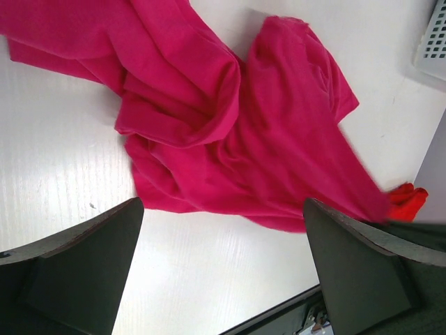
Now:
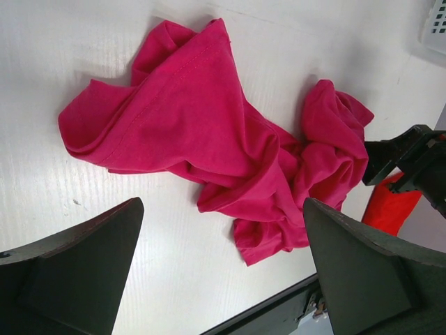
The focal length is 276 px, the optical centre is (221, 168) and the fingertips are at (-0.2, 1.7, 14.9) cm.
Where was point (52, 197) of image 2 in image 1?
[71, 200]
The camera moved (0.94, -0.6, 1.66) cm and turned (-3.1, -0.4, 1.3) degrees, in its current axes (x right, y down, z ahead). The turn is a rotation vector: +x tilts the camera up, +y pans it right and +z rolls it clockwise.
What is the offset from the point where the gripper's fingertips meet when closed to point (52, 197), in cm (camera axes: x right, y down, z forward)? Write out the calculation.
In image 1: (71, 200)
Lens distortion: small
Corrected for the turn = (71, 200) rotated by (3.1, 0.4, -1.3) degrees = (75, 188)
Shift in x = 75 − 52 = 23 px
Pixels from centre = 75 − 221 = -146 px
Depth = (focal length × move right − pixels from centre × move ahead) ÷ shift = (276 × 0.94 − (-146) × 1.66) ÷ 23 = (259.44 − (-242.36)) ÷ 23 = 501.8 ÷ 23 = 21.8 cm
Right of the camera ≈ -13.5 cm
Down from the camera ≈ 2.3 cm
Offset = (right, down, depth) − fingertips = (-13.5, 2.3, 21.8) − (-0.2, 1.7, 14.9) = (-13.3, 0.6, 6.9) cm
Between the fingers? no
